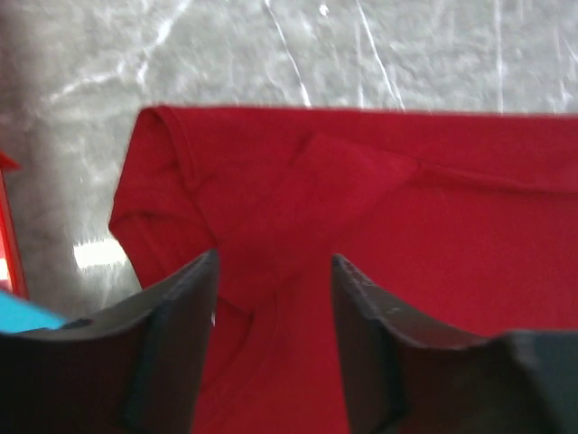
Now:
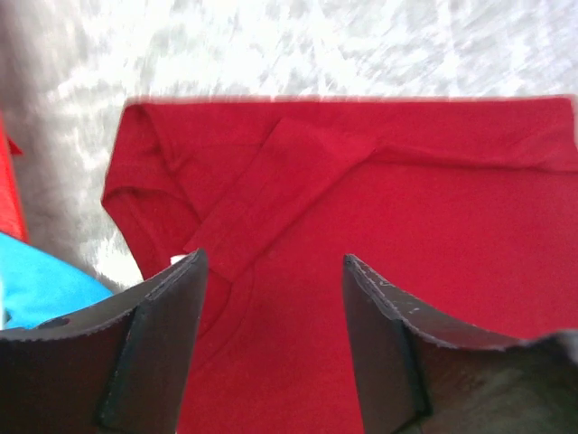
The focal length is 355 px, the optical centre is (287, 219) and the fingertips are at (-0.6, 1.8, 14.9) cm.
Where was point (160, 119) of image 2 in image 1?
[179, 128]
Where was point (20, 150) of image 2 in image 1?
[17, 163]
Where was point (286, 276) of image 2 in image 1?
[311, 308]
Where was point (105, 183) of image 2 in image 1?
[113, 204]
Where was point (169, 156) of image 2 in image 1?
[188, 173]
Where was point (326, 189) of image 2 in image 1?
[359, 214]
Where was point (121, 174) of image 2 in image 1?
[132, 194]
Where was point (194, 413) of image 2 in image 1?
out of view
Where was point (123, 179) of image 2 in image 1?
[134, 201]
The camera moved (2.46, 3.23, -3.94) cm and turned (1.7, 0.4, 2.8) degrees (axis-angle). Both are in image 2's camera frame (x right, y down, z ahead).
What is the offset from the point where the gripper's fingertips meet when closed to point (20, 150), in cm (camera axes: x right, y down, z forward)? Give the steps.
Match in image 1: (17, 163)
Lens distortion: small
Without the rotation = (17, 163) rotated by (-1.7, -0.4, -2.8) degrees = (12, 187)
Parallax in y = 187 - 150 = 37 px
Pixels from centre = 187 - 219 = -32 px
Depth = (focal length * move down - pixels from centre * move ahead) / parallax = (355 * 3.23 - (-32) * (-3.94)) / 37 = (1146.65 - 126.08) / 37 = 1020.57 / 37 = 27.6 cm
Right of the camera ~ -21.1 cm
Down from the camera ~ -5.4 cm
From the fingertips = (right, down, depth) - fingertips = (-21.1, -5.4, 27.6) - (-0.6, 1.8, 14.9) = (-20.5, -7.2, 12.7) cm
Between the fingers? no
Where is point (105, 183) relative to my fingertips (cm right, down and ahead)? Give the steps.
Match in image 1: (113, 204)
Lens distortion: small
Without the rotation = (113, 204) rotated by (-1.7, -0.4, -2.8) degrees = (110, 223)
Parallax in y = 223 - 183 = 40 px
Pixels from centre = 223 - 219 = 4 px
Depth = (focal length * move down - pixels from centre * move ahead) / parallax = (355 * 3.23 - 4 * (-3.94)) / 40 = (1146.65 - (-15.76)) / 40 = 1162.41 / 40 = 29.1 cm
Right of the camera ~ -15.1 cm
Down from the camera ~ -3.0 cm
From the fingertips = (right, down, depth) - fingertips = (-15.1, -3.0, 29.1) - (-0.6, 1.8, 14.9) = (-14.5, -4.8, 14.2) cm
Between the fingers? no
